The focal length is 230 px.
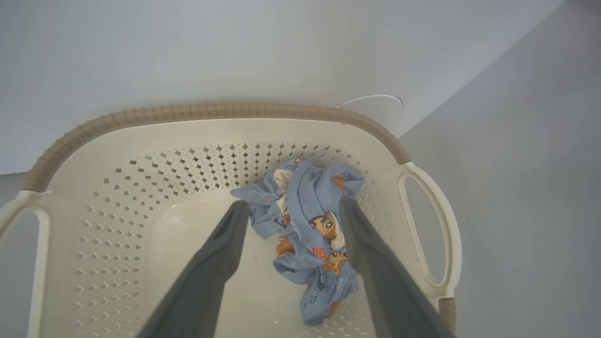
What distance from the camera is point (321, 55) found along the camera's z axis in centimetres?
16.8

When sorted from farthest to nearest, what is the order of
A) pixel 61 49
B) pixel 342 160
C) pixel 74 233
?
pixel 342 160, pixel 74 233, pixel 61 49

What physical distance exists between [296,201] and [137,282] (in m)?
0.186

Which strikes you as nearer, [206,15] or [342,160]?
[206,15]

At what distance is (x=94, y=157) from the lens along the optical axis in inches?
6.50

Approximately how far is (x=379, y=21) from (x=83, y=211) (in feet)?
0.857

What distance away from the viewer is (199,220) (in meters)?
0.275

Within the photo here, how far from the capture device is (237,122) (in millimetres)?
193

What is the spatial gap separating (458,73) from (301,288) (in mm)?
289

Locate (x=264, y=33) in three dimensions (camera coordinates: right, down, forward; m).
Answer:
(-0.023, -0.081, 0.141)

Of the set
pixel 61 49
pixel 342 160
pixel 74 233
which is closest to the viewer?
pixel 61 49

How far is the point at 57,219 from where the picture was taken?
0.494ft

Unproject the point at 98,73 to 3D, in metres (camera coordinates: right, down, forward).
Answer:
(-0.129, -0.057, 0.139)

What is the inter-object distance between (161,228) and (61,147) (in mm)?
142

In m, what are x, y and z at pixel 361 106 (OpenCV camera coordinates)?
(0.065, -0.061, 0.248)

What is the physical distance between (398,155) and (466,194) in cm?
24.6

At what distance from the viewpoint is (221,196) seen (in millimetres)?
286

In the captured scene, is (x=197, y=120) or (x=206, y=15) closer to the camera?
(x=206, y=15)

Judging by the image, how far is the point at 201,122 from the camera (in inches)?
7.25

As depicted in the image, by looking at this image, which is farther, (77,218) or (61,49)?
(77,218)

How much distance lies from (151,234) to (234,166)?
0.123m

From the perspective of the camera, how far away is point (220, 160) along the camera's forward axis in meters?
0.234

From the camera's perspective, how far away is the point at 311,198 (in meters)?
0.219
